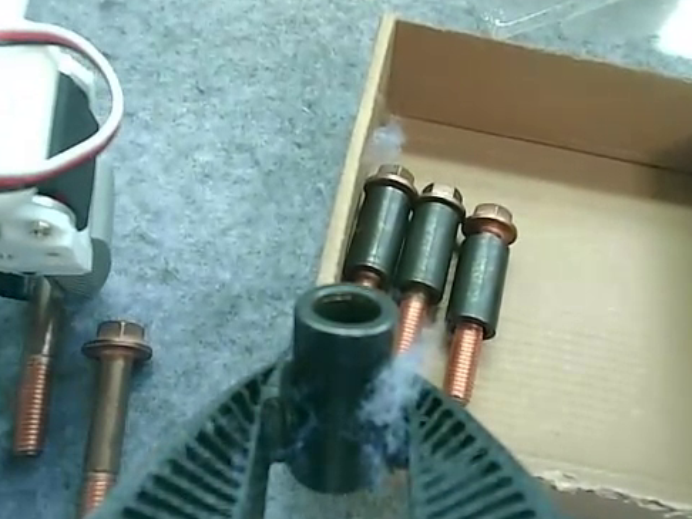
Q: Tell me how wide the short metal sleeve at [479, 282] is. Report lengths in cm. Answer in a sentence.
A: From the image, the width of the short metal sleeve at [479, 282] is estimated at 1.7 centimetres.
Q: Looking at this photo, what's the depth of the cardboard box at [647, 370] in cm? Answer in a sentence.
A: The camera is separated from the cardboard box at [647, 370] by 23.1 centimetres.
